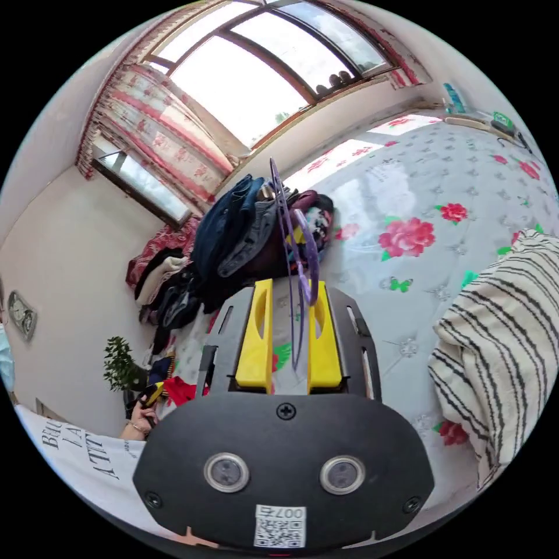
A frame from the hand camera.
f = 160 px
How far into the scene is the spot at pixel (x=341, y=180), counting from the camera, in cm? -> 66.3 cm
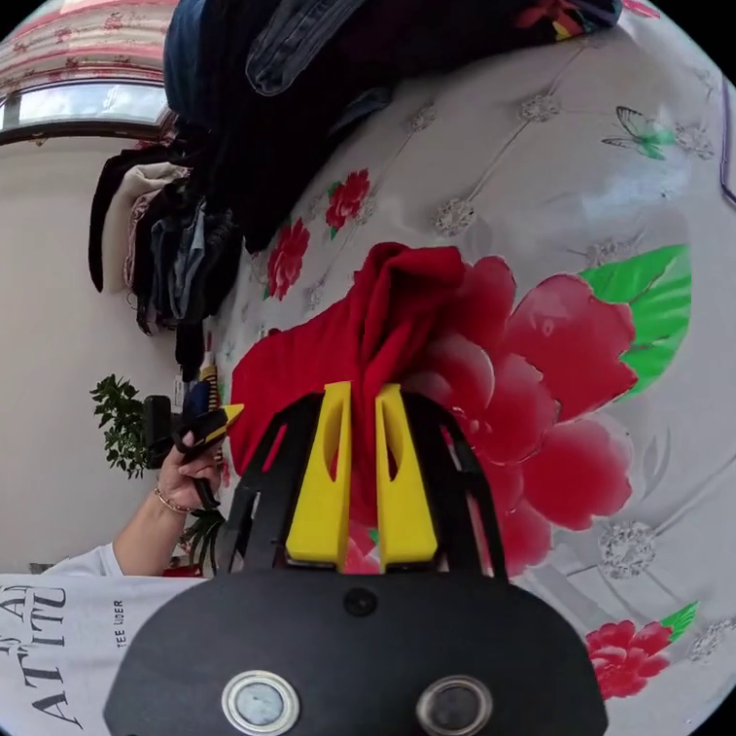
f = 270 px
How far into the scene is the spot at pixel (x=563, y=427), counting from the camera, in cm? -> 11.5 cm
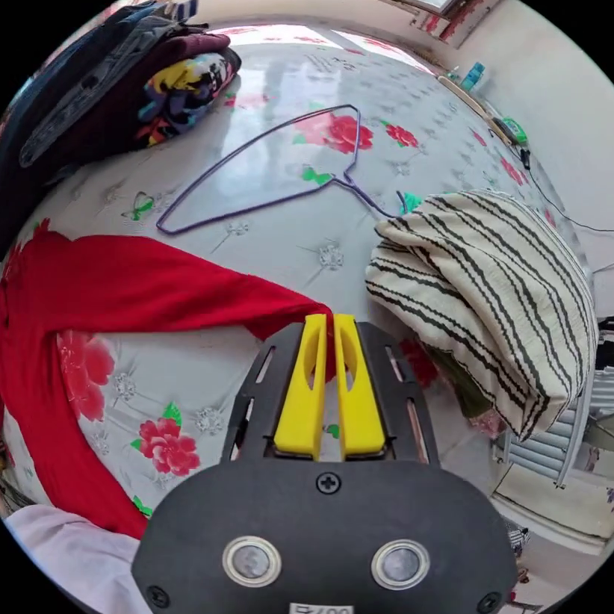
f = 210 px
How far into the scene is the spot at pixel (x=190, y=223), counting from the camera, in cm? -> 21.5 cm
